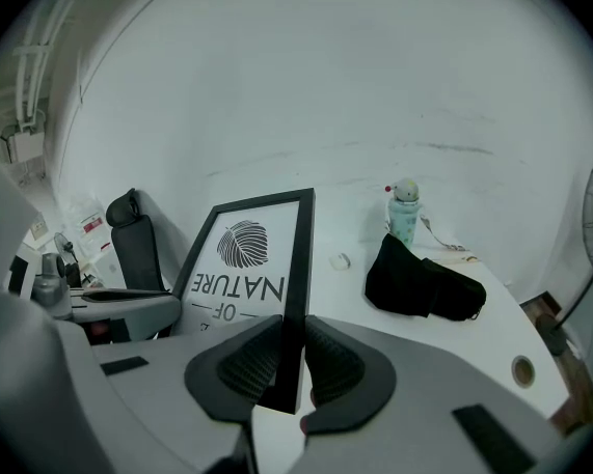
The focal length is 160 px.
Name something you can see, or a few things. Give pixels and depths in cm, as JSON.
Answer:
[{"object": "small pale bottle", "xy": [405, 213], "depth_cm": 33.9}]

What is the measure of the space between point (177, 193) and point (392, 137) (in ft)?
2.648

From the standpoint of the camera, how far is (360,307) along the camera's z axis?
0.993 ft

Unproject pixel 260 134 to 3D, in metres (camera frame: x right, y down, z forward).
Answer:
(-0.107, -0.308, 0.413)

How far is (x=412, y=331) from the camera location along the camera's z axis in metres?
0.226

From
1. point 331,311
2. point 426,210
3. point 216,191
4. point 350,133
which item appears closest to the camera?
point 331,311

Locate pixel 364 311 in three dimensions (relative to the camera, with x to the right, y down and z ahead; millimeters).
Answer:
(140, 154, 291)

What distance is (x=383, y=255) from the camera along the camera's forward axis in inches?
13.89

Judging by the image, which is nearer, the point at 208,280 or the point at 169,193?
the point at 208,280

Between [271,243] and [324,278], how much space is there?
289 millimetres

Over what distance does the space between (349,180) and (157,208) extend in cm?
87.1

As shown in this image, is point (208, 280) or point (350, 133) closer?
point (208, 280)

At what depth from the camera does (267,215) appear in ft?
0.533

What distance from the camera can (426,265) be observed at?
0.288 meters

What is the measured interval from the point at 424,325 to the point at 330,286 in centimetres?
22.0

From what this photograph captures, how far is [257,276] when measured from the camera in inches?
5.33

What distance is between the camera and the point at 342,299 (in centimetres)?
33.1

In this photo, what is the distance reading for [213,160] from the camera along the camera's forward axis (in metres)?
0.471
